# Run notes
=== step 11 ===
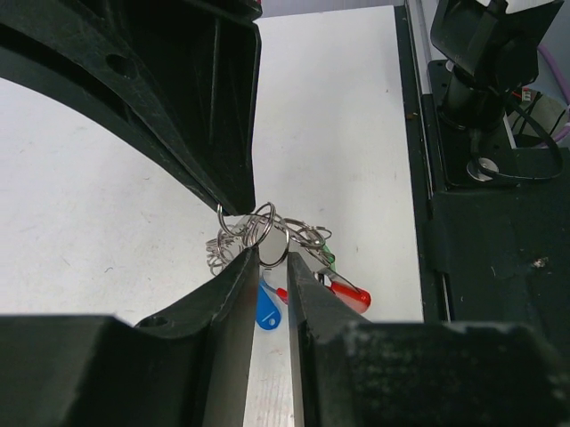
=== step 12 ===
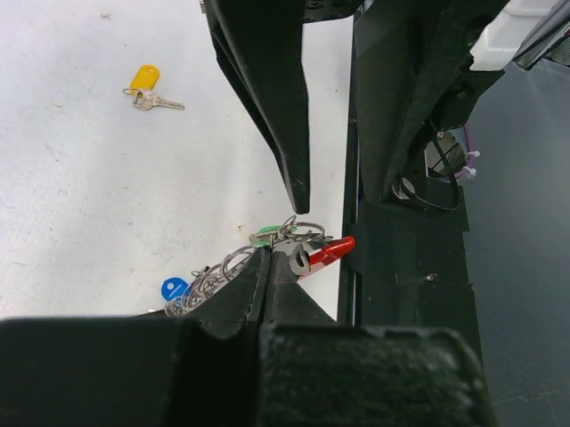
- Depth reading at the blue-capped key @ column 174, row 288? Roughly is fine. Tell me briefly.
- 305 millimetres, roughly.
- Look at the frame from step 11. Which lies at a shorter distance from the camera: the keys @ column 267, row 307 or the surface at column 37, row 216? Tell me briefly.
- Pretty sure it's the keys @ column 267, row 307.
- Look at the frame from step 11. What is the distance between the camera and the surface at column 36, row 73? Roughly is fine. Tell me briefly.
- Approximately 113 millimetres.
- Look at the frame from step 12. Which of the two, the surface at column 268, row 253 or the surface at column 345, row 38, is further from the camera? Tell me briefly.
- The surface at column 345, row 38 is further away.
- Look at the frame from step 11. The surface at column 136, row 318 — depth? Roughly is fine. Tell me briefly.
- Close to 343 millimetres.
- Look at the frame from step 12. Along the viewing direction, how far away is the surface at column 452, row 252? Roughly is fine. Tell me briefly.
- 397 millimetres.
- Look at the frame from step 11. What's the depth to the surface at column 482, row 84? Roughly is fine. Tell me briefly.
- It's roughly 325 millimetres from the lens.
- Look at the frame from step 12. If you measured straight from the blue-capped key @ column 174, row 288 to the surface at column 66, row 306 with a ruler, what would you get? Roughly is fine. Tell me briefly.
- 85 millimetres or so.
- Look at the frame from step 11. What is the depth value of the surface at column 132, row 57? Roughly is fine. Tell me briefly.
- Looks like 104 millimetres.
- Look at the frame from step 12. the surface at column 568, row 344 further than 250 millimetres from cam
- Yes.
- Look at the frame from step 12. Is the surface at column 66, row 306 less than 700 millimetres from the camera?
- Yes.
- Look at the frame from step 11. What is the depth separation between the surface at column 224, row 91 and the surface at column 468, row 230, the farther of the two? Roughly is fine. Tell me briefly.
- Looks like 192 millimetres.
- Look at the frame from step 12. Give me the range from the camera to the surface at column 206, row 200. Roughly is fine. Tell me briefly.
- Maybe 350 millimetres.
